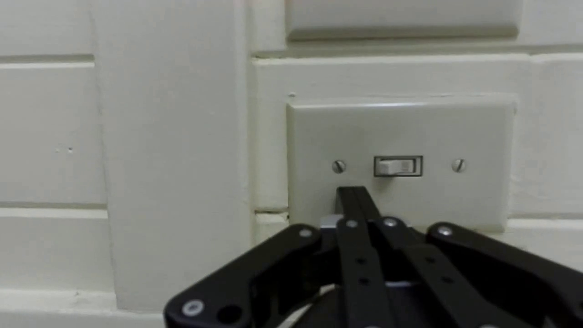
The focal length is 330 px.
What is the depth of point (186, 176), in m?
0.167
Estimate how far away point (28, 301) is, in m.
0.196
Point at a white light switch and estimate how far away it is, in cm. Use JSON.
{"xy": [395, 166], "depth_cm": 16.7}
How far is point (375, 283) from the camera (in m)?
0.088
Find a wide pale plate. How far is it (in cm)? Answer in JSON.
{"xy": [437, 130], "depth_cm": 16.5}
